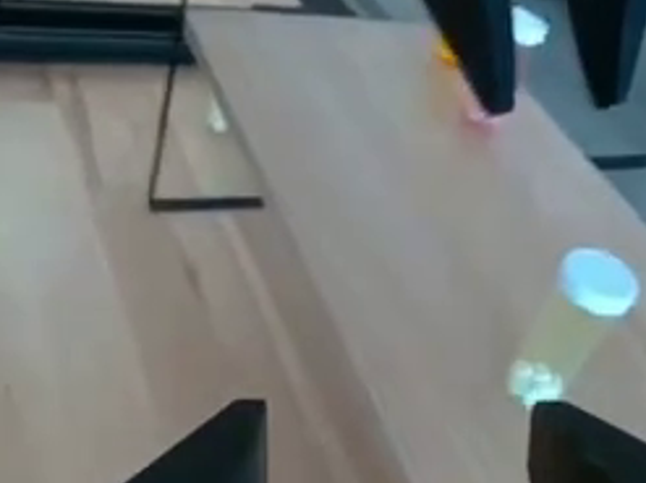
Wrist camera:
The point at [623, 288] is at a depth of 0.288 m.
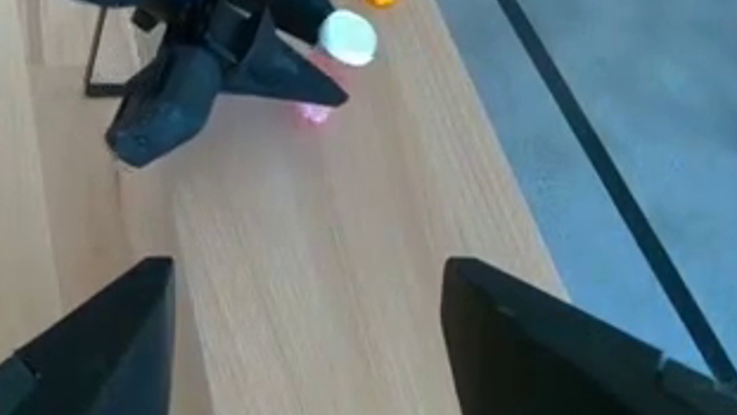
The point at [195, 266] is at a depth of 0.333 m.
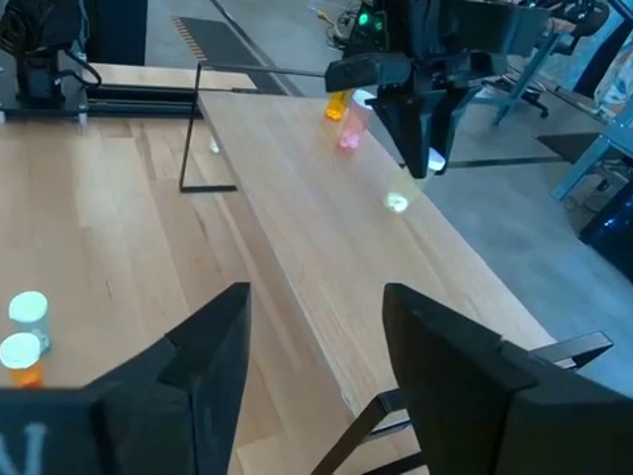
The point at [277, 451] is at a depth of 0.359 m.
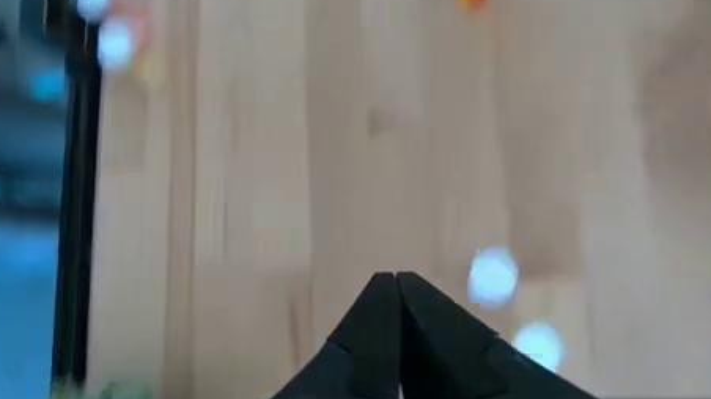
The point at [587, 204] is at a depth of 0.338 m.
